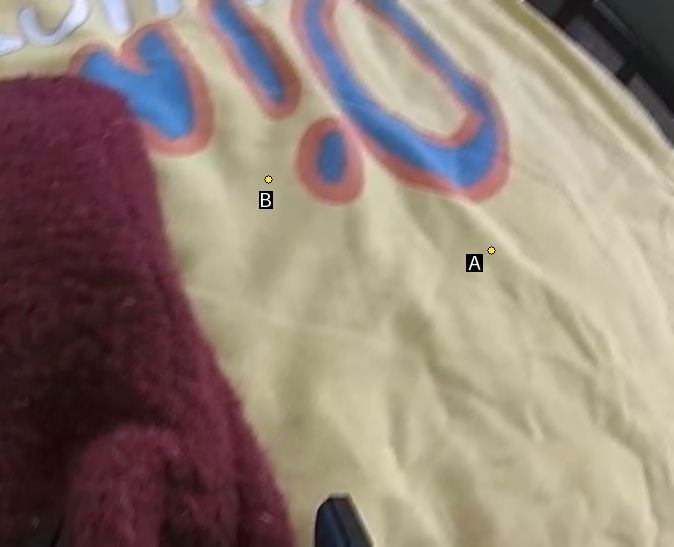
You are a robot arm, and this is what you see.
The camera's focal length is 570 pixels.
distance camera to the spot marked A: 26.1 centimeters
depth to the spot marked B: 24.4 centimeters
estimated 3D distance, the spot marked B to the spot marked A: 10.8 centimeters
